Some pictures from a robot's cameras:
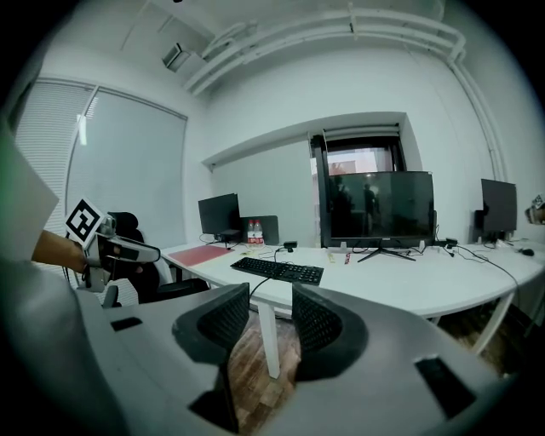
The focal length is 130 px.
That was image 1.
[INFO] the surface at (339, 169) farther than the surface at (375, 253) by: 0.480 meters
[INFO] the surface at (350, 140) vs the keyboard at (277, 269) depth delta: 0.402 meters
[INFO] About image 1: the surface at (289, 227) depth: 1.160 meters
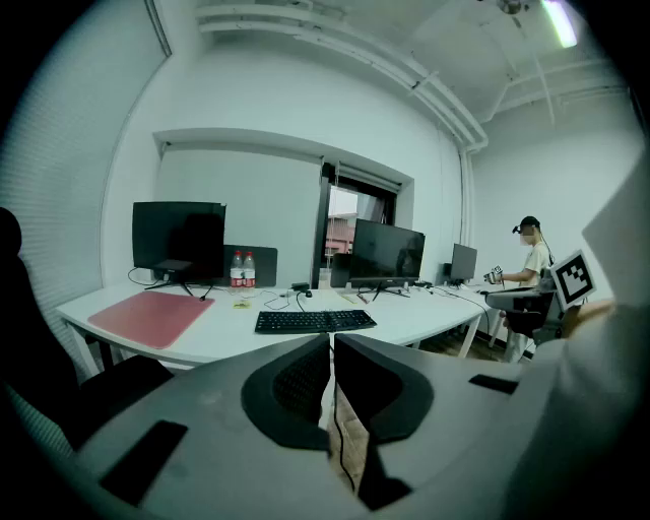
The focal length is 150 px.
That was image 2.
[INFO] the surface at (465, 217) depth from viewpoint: 1.610 meters
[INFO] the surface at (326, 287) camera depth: 1.309 meters
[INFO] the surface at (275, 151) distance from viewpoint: 0.947 meters
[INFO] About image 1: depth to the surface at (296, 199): 1.112 meters
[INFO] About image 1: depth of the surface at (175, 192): 1.200 meters
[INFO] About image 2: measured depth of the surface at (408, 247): 0.965 meters
